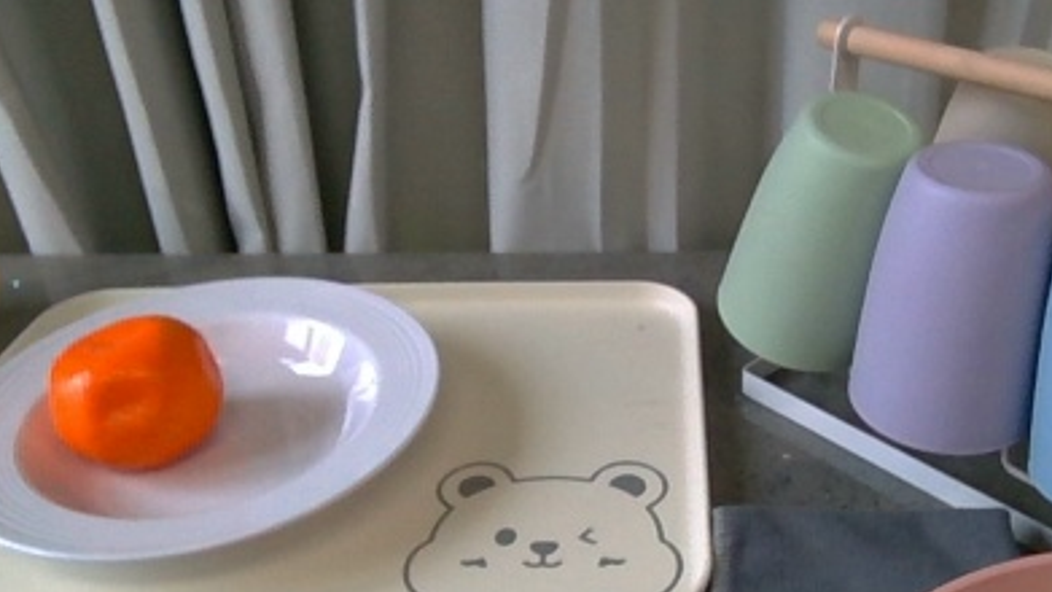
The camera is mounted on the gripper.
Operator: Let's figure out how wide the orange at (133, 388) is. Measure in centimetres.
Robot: about 7.2 cm
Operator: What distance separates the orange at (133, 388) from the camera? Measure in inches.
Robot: about 18.5 in
